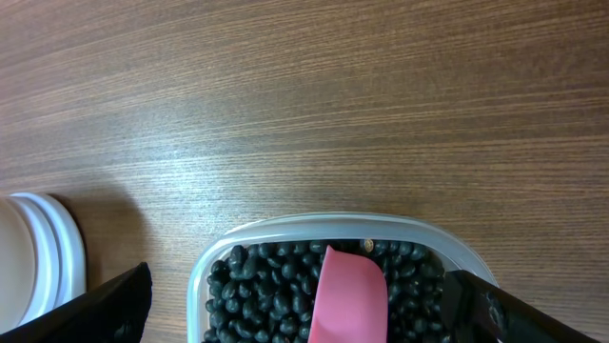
Q1. If the pink scoop @ column 349, row 312 were slid to the bowl @ column 335, row 225, which way would it move in the image, down or up?
1. down
2. up
A1. 2

Q2. What direction should the gripper shift laterally to get farther from the bowl @ column 335, row 225?
1. left
2. right
A2. 1

Q3. Will moving the gripper forward by 2 in overshoot the pink scoop @ column 349, row 312 at the fingertips?
1. No
2. Yes
A3. 2

